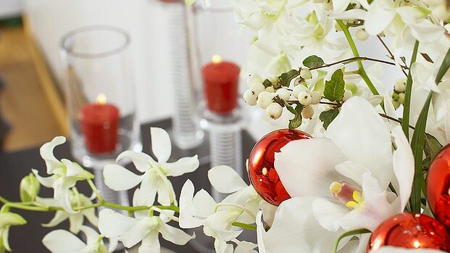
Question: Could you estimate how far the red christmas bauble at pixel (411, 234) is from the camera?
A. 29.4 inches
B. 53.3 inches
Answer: A.

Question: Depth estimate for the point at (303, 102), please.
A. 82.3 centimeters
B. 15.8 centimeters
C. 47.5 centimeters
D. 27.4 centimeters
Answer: A.

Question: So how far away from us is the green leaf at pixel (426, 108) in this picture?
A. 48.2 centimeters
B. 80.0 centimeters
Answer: B.

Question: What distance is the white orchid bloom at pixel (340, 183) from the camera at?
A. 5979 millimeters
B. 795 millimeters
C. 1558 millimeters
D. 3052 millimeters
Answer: B.

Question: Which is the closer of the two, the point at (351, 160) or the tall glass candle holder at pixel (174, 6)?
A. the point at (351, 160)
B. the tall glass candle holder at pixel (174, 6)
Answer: A.

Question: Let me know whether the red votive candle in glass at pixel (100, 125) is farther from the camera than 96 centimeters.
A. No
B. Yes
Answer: B.

